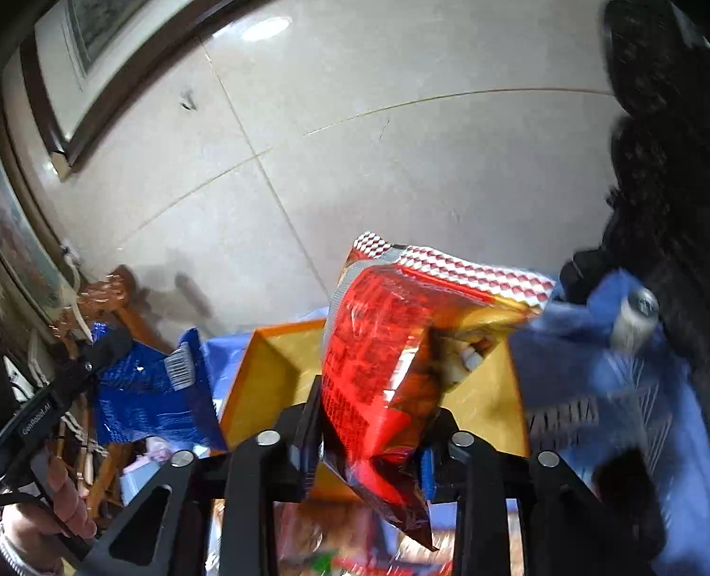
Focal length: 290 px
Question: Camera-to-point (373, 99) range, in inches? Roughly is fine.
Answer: 12in

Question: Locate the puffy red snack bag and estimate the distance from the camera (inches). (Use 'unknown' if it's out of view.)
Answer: (378, 366), 3in

